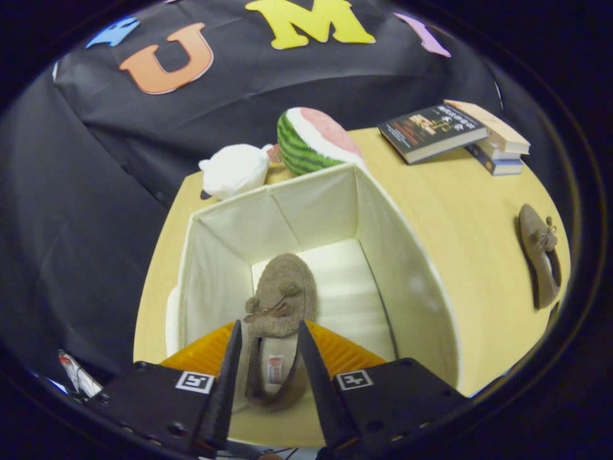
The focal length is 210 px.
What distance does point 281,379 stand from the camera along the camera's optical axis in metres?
0.185

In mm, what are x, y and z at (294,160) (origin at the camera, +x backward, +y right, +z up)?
(-364, -19, 148)

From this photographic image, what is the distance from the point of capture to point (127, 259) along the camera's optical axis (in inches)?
22.39

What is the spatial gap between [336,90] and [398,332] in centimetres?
72.1

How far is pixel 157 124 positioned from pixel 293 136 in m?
0.533

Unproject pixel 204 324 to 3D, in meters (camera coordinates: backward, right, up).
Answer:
(-0.148, -0.088, -0.098)

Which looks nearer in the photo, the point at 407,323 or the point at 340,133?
the point at 407,323

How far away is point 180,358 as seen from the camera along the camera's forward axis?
7.0 cm

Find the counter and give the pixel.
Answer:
[467, 211]

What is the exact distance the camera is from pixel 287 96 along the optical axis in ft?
1.687

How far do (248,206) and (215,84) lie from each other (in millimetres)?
567

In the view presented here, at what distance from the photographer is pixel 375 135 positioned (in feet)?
1.718

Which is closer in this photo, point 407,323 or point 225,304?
point 407,323

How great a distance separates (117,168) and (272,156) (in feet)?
2.113

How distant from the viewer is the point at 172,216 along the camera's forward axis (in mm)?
502

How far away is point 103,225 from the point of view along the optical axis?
1.546ft

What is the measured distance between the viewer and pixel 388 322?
0.219 meters

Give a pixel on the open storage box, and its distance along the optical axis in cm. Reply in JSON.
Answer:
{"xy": [410, 275], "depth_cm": 14.8}

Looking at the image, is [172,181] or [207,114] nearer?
[207,114]
